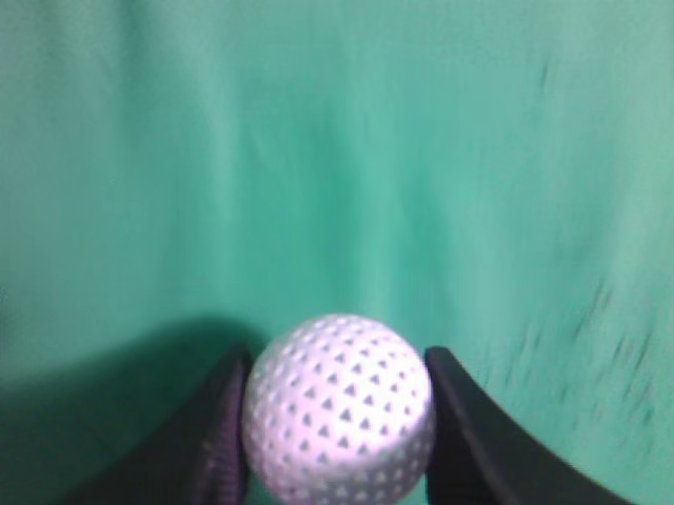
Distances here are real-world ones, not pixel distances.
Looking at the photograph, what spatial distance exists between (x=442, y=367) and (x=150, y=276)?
0.364 feet

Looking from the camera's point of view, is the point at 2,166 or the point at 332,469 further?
the point at 2,166

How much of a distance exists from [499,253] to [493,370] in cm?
3.9

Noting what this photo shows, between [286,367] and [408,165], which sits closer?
[286,367]

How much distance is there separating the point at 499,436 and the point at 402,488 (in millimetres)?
22

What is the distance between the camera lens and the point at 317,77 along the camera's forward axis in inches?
6.40

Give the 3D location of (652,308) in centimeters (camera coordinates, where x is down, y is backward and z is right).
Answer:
(2.4, -16.5, 9.9)

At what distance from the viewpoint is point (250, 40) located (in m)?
0.16

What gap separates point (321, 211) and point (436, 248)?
0.04 meters

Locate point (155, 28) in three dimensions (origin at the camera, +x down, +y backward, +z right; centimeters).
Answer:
(-6.5, -16.4, -5.8)

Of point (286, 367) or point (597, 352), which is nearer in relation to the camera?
point (286, 367)

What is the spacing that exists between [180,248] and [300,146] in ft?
0.17

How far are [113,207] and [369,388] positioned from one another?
0.12 meters

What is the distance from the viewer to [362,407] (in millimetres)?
89

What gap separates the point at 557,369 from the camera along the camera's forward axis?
169 mm

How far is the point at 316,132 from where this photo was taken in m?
0.16

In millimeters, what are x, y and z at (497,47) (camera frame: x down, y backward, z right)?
(-56, -158, 48)

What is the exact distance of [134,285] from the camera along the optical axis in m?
0.18

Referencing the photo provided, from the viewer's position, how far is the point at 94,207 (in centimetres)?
17.3

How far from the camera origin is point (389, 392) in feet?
0.30

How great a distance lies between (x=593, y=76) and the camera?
15.7 cm
